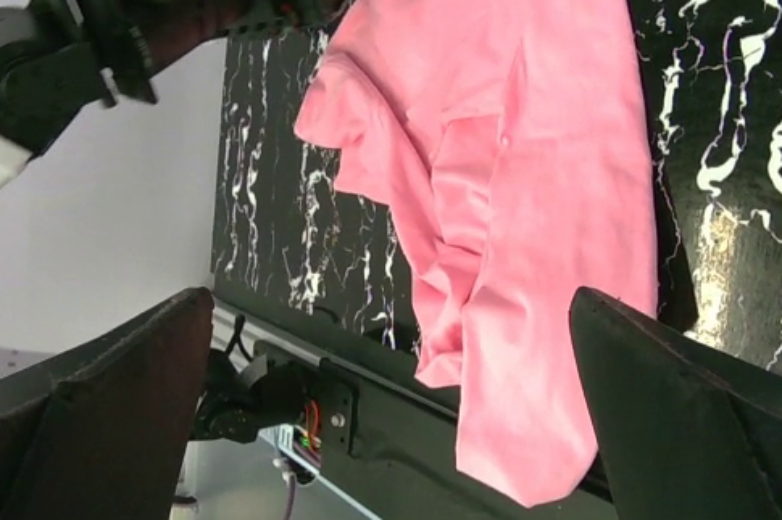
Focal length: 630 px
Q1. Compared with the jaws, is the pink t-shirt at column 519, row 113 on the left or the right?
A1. Right

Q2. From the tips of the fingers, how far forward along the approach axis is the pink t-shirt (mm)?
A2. 285 mm

